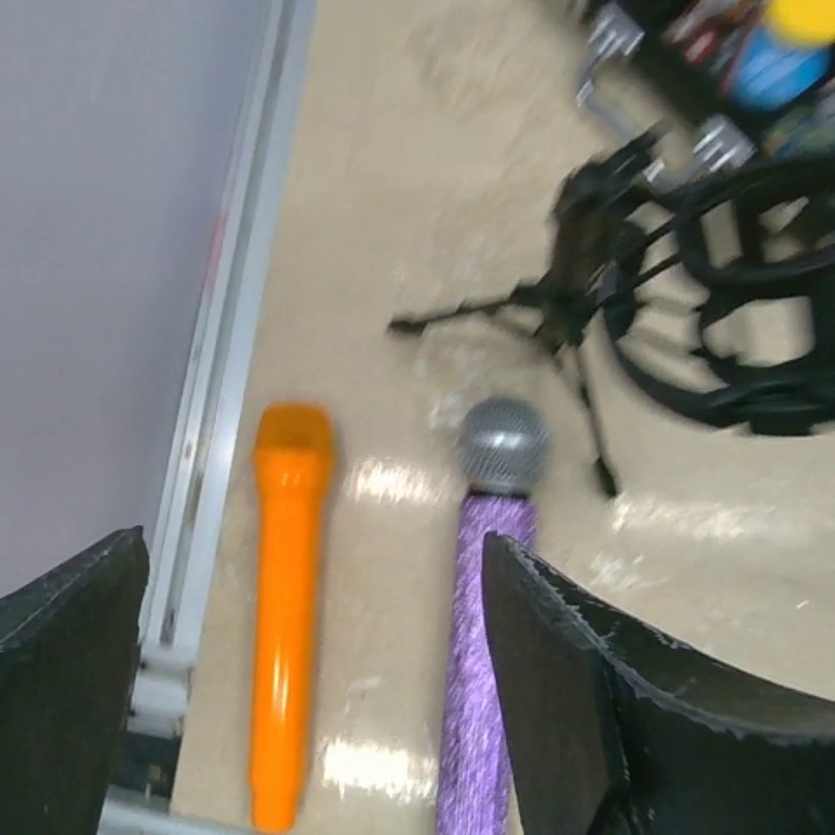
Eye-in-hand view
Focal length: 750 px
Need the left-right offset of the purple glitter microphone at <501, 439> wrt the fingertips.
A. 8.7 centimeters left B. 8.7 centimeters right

B. 8.7 centimeters right

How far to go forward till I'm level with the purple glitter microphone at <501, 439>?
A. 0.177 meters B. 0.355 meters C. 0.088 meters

A. 0.177 meters

